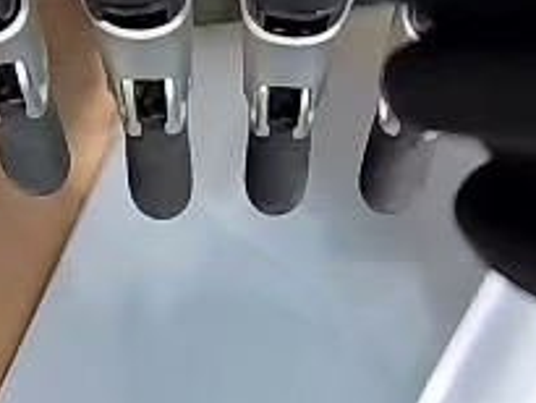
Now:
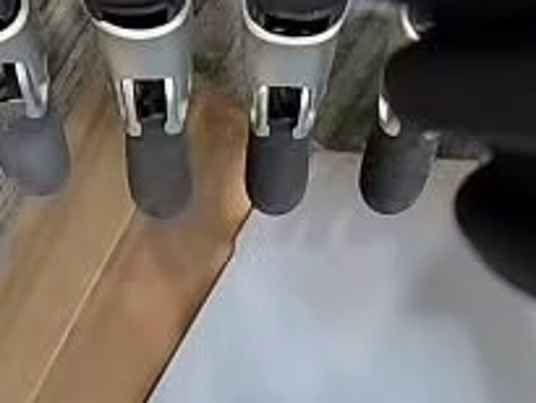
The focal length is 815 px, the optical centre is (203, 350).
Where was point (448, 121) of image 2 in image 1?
on the gripper
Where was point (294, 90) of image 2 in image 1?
on the gripper
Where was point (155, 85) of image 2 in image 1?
on the gripper
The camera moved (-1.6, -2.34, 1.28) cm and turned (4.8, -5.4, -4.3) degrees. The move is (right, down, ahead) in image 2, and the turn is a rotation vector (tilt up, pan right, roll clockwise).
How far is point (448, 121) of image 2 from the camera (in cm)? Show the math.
Match in image 1: it moves with the camera, so can't triangulate
Depth by eye ≈ 6.6 cm
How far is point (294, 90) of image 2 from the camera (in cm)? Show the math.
Match in image 1: it moves with the camera, so can't triangulate
Depth by eye ≈ 15.6 cm
